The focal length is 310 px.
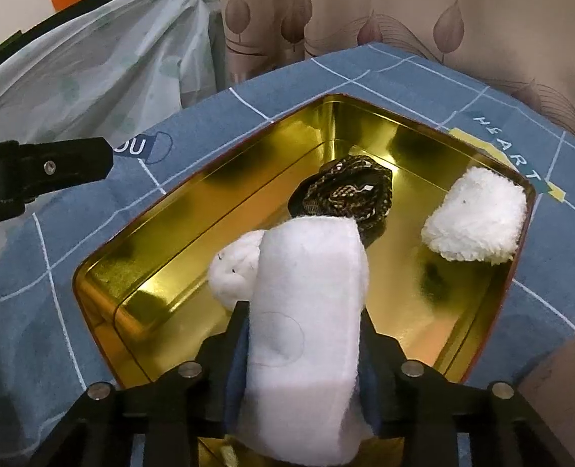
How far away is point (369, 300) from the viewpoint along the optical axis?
173 millimetres

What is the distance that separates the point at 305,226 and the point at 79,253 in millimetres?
209

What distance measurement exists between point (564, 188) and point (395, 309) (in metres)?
0.227

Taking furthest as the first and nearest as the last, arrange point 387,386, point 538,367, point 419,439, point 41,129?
point 41,129
point 538,367
point 387,386
point 419,439

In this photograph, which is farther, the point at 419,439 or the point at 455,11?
the point at 455,11

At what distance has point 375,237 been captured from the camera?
199 millimetres

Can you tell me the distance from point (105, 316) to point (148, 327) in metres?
0.028

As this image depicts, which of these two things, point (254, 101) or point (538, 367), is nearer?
point (538, 367)

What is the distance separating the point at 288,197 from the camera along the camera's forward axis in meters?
0.225

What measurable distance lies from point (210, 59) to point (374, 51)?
39.1 centimetres

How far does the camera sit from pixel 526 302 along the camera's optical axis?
0.155 meters

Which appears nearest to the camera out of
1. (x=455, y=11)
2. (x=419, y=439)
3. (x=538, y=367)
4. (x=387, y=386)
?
(x=419, y=439)

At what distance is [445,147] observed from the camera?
0.629ft

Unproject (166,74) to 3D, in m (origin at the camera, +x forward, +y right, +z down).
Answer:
(0.573, -0.264, -0.340)

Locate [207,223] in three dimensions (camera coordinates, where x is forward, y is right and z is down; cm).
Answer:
(20.6, -5.4, -0.6)

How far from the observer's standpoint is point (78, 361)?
0.157 m

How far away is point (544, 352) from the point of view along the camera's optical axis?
13.2 centimetres

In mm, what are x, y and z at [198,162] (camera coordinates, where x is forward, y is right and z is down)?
(266, -80, -63)

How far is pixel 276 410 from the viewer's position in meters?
0.081

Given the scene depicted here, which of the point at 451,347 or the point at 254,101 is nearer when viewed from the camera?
the point at 451,347

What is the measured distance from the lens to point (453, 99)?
0.308 metres

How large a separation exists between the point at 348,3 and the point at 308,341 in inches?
20.88

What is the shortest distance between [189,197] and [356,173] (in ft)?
0.361
